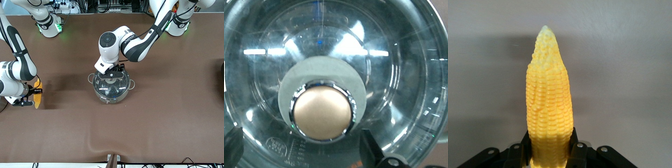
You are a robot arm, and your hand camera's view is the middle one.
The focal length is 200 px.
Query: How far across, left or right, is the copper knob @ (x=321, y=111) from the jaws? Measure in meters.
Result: To line the gripper up with the copper knob @ (x=321, y=111), it needs to move 0.015 meters right.
